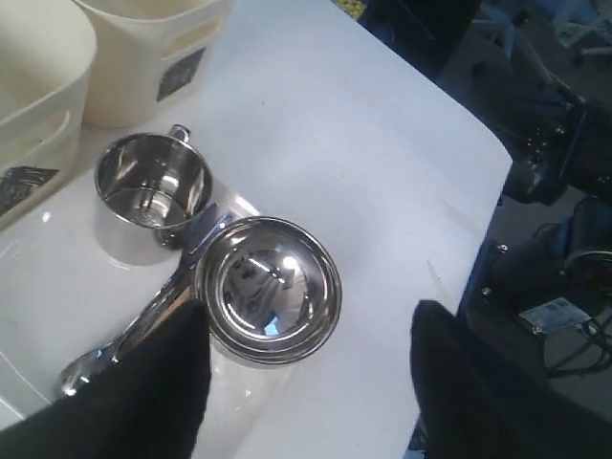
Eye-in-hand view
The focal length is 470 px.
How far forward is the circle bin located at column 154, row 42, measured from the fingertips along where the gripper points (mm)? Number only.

290

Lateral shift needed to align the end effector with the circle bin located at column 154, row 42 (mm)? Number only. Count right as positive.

-119

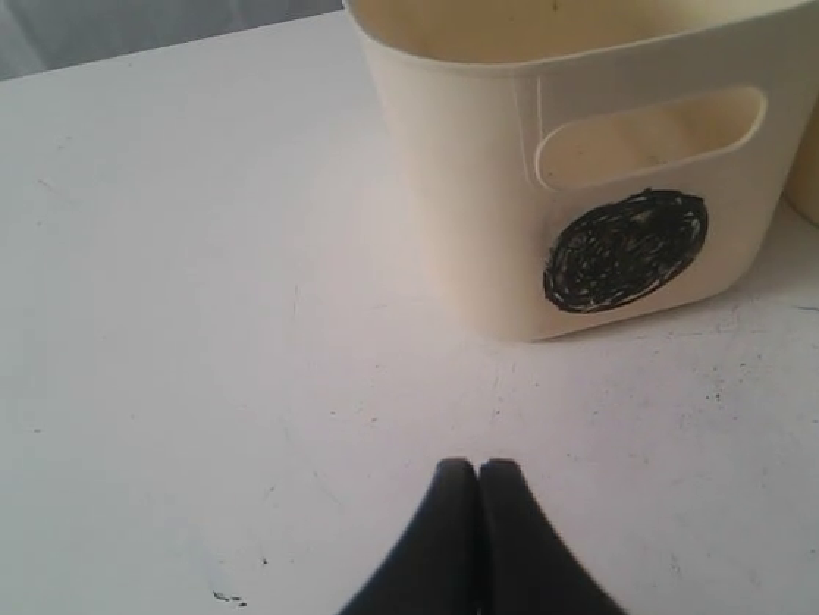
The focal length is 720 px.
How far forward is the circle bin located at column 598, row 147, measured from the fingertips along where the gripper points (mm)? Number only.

320

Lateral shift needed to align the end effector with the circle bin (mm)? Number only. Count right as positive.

72

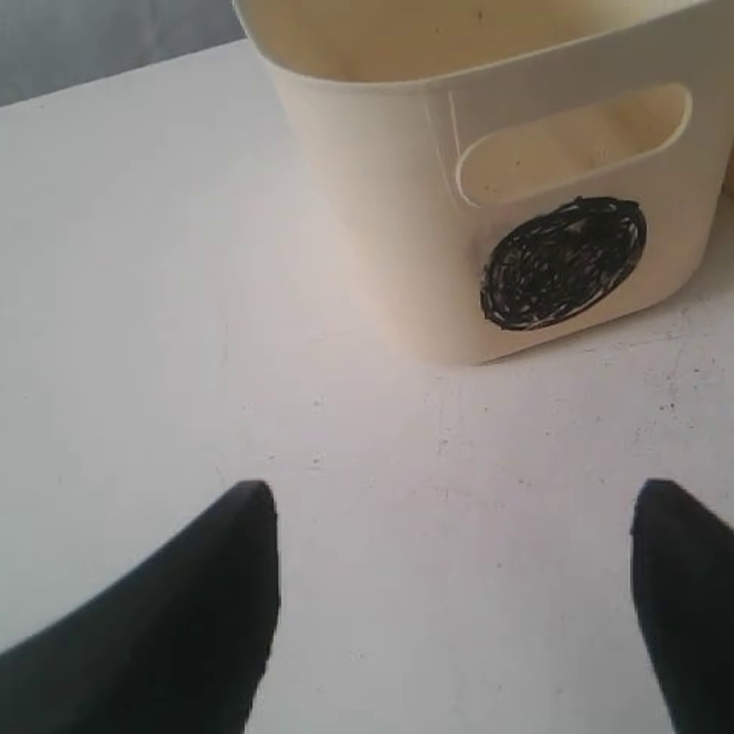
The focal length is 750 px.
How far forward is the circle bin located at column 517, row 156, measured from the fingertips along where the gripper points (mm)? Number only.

322

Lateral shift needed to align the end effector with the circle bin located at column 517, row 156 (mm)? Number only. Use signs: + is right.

37

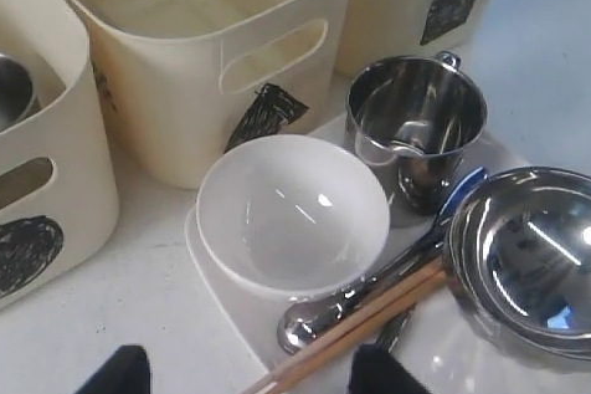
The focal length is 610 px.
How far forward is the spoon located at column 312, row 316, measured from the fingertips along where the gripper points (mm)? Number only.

226

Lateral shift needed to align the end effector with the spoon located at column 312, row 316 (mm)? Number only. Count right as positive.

40

